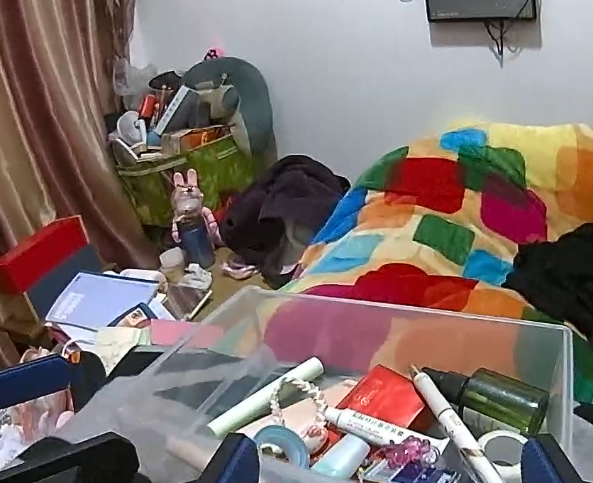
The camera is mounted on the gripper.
Q: Which is farther out, the surface at 68,87 or the surface at 476,129?
A: The surface at 68,87, I'd say.
Q: Depth to the surface at 242,350, please. Measure in metres.
A: The camera is 0.36 m from the surface at 242,350.
Q: please estimate depth for the surface at 79,18
Measure in metres.
A: Estimated at 1.74 m.
